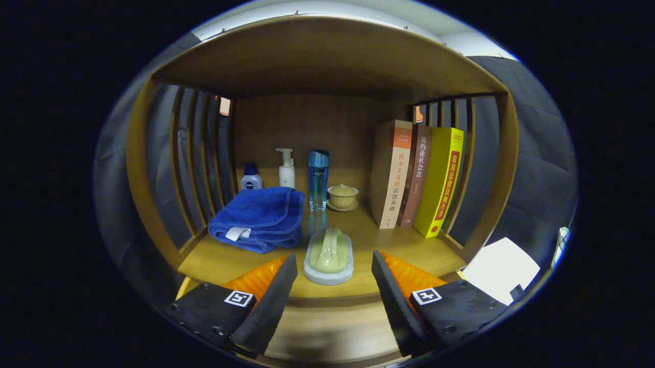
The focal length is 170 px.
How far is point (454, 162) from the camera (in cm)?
25.9
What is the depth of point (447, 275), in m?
0.20
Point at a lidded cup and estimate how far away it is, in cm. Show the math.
Pixel: (343, 197)
Edges: (328, 197), (357, 198)
Size in pixels = √((357 − 328)² + (198 − 197)²) = 29 px
Physical size ≈ 7.2 cm
Distance from the camera = focal length × physical size ÷ size in pixels = 170 × 7.2 ÷ 29 = 42.2 cm
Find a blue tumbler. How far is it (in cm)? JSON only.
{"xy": [317, 178], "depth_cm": 42.1}
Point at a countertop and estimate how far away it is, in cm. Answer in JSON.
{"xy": [409, 250], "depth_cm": 28.6}
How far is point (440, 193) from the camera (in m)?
0.29
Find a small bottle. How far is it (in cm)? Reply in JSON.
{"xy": [251, 178], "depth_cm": 41.6}
